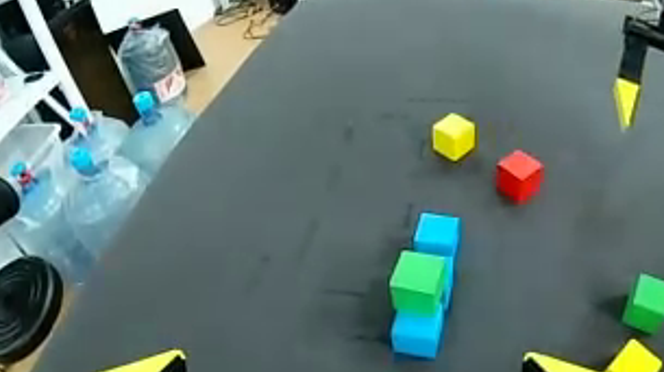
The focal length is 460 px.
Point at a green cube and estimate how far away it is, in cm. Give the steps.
Position in the image: (421, 275)
Endpoints: (412, 314), (422, 254)
Size in pixels = sqrt((422 - 412)**2 + (314 - 254)**2) = 61 px
True size ~ 4.1 cm
Distance = focal length * true size / size in pixels = 460 * 4.1 / 61 = 30.9 cm
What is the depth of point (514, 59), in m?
0.572
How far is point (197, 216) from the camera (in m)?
0.451
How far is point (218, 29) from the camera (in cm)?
274.6
